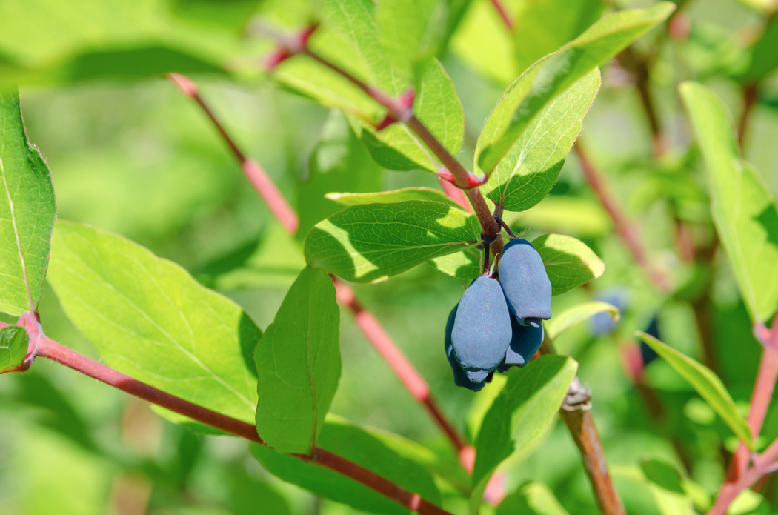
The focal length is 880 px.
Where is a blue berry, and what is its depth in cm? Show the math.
Position in the image: (525, 282)
Edges: (513, 239), (536, 327)
Size in pixels = √((536 - 513)² + (327 - 239)²) = 91 px
True size ≈ 1.4 cm
Distance from the camera = focal length · true size / size in pixels = 880 · 1.4 / 91 = 13.5 cm
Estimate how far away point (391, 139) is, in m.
0.141
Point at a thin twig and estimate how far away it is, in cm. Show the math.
Position in the image: (351, 301)
Edges: (176, 74), (472, 463)
Size in pixels = √((472 - 176)² + (463 - 74)²) = 489 px
True size ≈ 12.0 cm
Distance from the camera = focal length · true size / size in pixels = 880 · 12.0 / 489 = 21.6 cm
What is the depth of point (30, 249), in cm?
14.9
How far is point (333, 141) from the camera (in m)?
0.204
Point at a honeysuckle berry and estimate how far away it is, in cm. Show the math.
Position in the image: (479, 330)
Edges: (471, 389), (487, 277)
Size in pixels = √((487 - 471)² + (389 - 277)²) = 113 px
True size ≈ 1.8 cm
Distance from the camera = focal length · true size / size in pixels = 880 · 1.8 / 113 = 14.0 cm
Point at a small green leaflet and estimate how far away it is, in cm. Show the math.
Position in the image: (155, 321)
Edges: (51, 243), (255, 395)
Size in pixels = √((255 - 51)² + (395 - 243)²) = 254 px
True size ≈ 4.9 cm
Distance from the camera = focal length · true size / size in pixels = 880 · 4.9 / 254 = 17.0 cm
